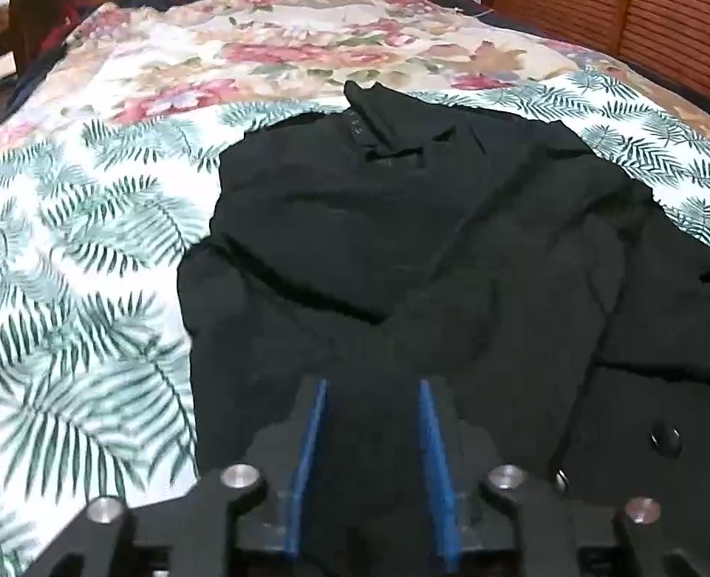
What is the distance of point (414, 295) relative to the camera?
293 mm

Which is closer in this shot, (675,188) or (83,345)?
(83,345)

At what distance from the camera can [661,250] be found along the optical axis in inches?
13.84

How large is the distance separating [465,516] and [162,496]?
0.175 meters

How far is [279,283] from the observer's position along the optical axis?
0.993 ft

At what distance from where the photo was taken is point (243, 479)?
0.075m

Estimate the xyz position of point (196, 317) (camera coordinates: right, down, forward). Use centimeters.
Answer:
(-9.9, 1.8, 27.0)

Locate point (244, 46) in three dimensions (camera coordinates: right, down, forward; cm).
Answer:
(-27.0, -56.9, 94.7)

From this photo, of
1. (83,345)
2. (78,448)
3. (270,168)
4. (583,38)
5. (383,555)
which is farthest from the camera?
(583,38)

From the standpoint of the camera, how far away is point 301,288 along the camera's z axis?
299 millimetres

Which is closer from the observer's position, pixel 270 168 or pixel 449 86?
pixel 270 168

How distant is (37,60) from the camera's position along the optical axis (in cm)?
90.8

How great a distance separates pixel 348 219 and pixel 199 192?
18.3 centimetres

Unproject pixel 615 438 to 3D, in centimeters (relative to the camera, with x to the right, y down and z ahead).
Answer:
(14.1, 8.4, 20.9)

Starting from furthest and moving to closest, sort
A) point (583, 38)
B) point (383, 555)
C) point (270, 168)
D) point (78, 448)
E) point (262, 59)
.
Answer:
point (583, 38) → point (262, 59) → point (270, 168) → point (78, 448) → point (383, 555)

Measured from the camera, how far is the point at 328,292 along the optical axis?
296 millimetres

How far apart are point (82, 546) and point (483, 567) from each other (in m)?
0.066

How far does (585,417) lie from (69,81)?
3.709 ft

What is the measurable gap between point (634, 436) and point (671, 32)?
3.646 feet

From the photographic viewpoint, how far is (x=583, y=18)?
1.077 metres

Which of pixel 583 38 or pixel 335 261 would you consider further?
pixel 583 38

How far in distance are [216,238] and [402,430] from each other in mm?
203

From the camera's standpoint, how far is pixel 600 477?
0.627ft
